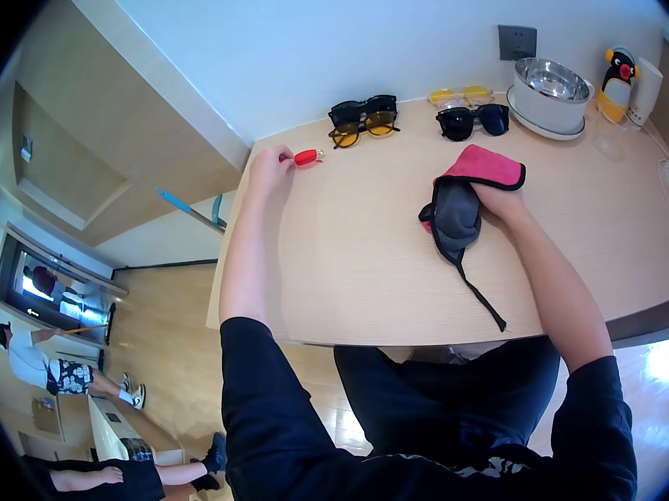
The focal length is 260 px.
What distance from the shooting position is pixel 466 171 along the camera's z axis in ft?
1.005

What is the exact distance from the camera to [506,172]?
0.269 meters

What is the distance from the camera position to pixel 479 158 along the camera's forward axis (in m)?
0.293

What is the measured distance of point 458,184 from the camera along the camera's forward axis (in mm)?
325

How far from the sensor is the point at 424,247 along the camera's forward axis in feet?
1.146

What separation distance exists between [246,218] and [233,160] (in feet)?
0.994

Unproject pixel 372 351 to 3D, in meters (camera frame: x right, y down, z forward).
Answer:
(0.105, 0.292, 0.696)

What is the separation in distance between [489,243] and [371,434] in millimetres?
525

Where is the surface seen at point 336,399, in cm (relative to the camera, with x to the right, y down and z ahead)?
(-0.1, 67.9, 103.3)

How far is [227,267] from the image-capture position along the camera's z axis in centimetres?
34.7

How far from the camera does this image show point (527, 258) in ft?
0.863

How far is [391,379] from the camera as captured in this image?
58.5 centimetres

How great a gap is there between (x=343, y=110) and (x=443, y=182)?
0.903 ft

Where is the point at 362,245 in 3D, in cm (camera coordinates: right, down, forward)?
(4.3, -0.8, 39.0)

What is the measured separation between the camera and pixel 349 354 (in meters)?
0.670
